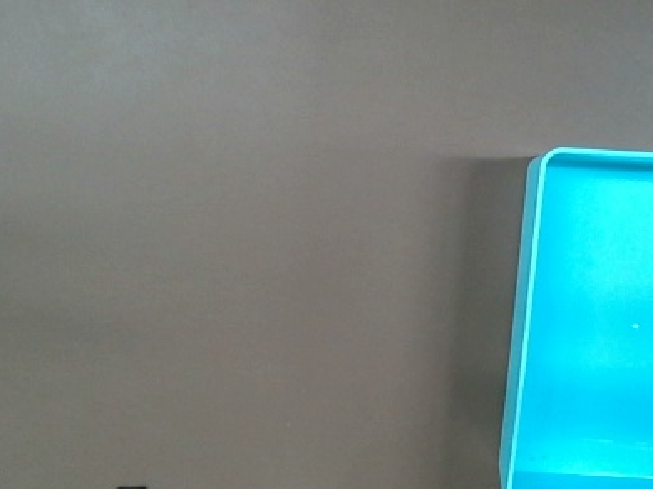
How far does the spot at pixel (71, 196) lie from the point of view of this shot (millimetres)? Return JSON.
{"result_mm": 610}
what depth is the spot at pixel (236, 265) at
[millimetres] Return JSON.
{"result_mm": 602}
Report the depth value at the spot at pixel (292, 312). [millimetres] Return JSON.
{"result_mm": 602}
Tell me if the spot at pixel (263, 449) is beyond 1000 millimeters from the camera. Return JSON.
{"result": false}
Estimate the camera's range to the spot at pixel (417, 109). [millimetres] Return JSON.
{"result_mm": 559}
